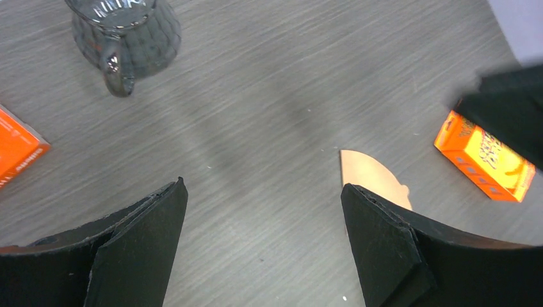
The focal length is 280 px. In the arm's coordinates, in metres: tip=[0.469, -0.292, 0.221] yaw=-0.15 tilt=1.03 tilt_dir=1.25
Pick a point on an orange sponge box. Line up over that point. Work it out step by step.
Orange sponge box: at (496, 169)
Where the gripper would land: (223, 190)
Error right in the image ~ 0.405 m
Error up in the image ~ 0.030 m
Image right, in the arm's axes = (cos(yaw), sin(yaw)) = (cos(-0.15), sin(-0.15)) = (0.989, -0.149)
Image up, in the arm's axes = (-sin(yaw), cos(yaw)) = (0.149, 0.989)
Move = error right * image right + error up * image up = 0.405 * (0.989, -0.149) + 0.030 * (0.149, 0.989) = (0.405, -0.031) m
Goal = tip + move = (0.469, -0.292) + (0.405, -0.031) = (0.874, -0.323) m
Distance to move = sqrt(0.405**2 + (-0.031)**2) = 0.406 m
Lined up before the move (within 0.02 m)? 0.406 >= 0.02, so no
